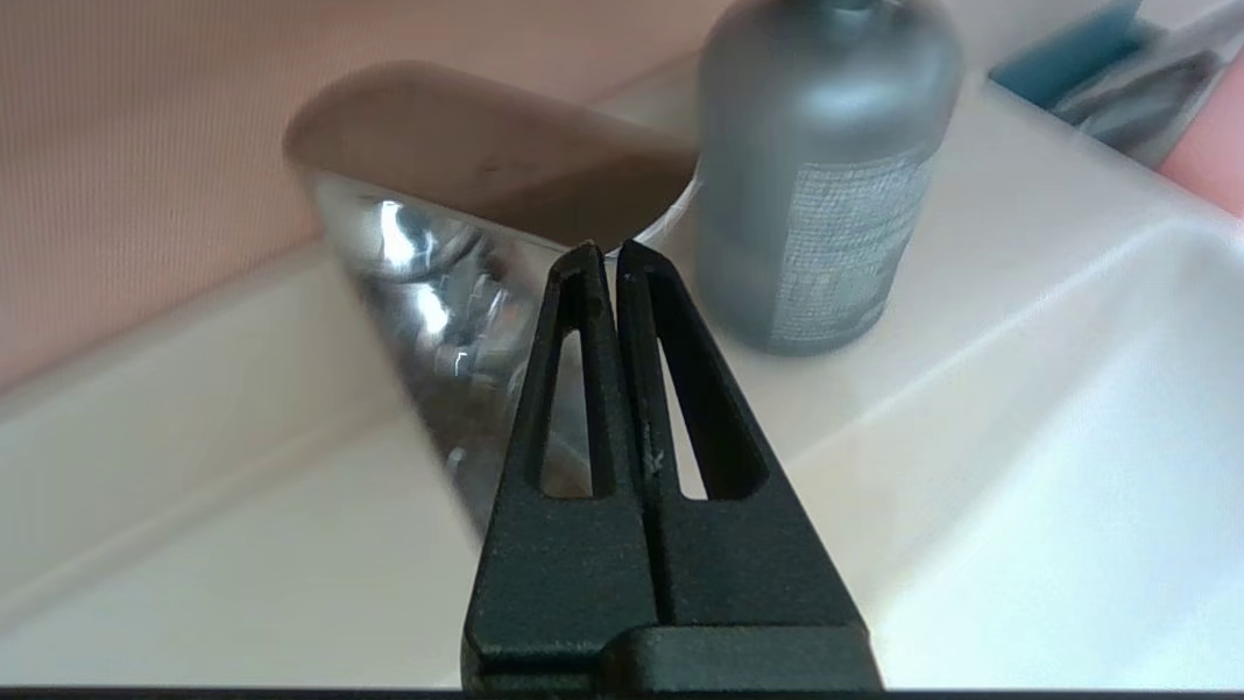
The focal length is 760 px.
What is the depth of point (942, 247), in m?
0.308
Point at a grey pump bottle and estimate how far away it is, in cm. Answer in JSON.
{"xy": [827, 153], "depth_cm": 19.6}
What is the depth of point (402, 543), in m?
0.309
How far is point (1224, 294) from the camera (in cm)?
29.5
